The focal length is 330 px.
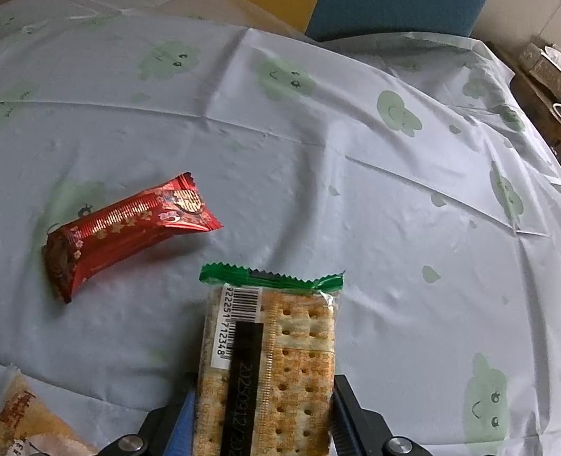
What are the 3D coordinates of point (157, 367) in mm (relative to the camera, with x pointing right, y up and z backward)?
(-49, -54, -113)

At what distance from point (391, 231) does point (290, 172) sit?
0.068m

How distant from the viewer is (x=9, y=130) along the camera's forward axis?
0.160 metres

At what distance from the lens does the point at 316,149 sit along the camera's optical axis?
0.674 ft

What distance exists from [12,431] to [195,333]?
0.086 meters

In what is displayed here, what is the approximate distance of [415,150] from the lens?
23.9cm

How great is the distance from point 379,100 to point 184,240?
0.704 feet

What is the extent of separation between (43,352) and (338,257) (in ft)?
0.480

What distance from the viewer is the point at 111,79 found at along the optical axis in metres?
0.205

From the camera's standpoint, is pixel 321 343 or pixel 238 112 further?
pixel 238 112

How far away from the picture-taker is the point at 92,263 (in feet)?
0.394

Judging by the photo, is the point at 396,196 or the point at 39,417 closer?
the point at 39,417

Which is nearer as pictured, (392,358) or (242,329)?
(242,329)

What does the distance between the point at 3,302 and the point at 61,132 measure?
11.4 centimetres

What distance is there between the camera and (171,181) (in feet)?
0.505

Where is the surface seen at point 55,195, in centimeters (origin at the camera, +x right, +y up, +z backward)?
(-11.8, 2.4, -14.4)

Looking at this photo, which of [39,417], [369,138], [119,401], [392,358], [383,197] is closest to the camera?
[39,417]

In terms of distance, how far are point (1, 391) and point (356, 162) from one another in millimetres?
233

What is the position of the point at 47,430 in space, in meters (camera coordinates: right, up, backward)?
(-0.079, -0.063, -0.072)

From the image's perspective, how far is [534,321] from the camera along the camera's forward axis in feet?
0.599

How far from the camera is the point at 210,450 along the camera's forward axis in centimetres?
8.5

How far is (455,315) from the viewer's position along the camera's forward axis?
0.541ft

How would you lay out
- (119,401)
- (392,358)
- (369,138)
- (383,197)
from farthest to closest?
(369,138)
(383,197)
(392,358)
(119,401)
